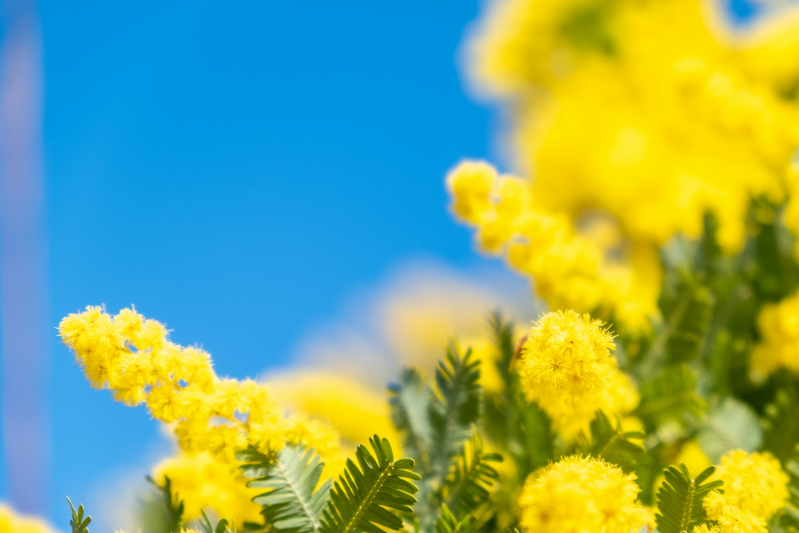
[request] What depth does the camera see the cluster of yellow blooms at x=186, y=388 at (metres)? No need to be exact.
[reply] 0.18 m.
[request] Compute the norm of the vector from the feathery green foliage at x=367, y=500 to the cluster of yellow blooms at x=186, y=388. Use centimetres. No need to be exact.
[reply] 4 cm.
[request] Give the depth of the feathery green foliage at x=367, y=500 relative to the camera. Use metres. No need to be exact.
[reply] 0.17 m.
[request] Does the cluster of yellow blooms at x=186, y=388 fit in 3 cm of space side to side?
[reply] Yes.
